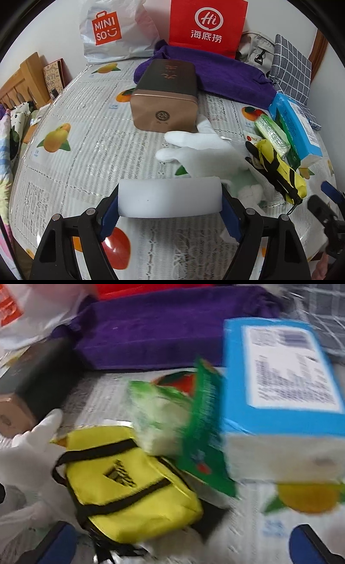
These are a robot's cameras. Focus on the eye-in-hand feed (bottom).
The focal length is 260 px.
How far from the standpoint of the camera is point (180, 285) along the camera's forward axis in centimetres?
43.1

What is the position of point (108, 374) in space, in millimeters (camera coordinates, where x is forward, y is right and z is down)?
(329, -83, -65)

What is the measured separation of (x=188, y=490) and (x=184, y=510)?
1.8 centimetres

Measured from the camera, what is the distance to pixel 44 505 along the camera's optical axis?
0.560 ft

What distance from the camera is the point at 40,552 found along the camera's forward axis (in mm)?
78

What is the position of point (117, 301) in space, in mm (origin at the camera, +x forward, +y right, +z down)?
(464, -107, -240)

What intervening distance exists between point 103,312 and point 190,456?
409 millimetres

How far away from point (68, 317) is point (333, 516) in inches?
21.10

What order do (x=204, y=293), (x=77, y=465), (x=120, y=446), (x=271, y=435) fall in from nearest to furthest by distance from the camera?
(x=271, y=435) → (x=77, y=465) → (x=120, y=446) → (x=204, y=293)

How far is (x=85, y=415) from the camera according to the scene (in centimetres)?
28.3

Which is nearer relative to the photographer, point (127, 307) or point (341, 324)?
point (341, 324)

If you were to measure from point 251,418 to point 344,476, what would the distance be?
3.78 inches

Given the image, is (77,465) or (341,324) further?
(341,324)

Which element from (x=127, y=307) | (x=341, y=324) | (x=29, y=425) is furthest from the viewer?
(x=127, y=307)

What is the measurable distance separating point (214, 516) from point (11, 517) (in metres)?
0.153

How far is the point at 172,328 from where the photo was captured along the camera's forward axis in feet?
1.253

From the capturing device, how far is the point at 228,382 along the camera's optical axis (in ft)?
0.595

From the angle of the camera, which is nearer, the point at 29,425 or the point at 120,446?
the point at 120,446

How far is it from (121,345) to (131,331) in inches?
4.56

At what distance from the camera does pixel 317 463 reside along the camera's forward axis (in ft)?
0.504

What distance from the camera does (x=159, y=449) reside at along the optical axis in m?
0.189

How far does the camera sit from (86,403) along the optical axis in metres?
0.297

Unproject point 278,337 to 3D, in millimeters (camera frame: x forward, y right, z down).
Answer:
(211, 93, -79)
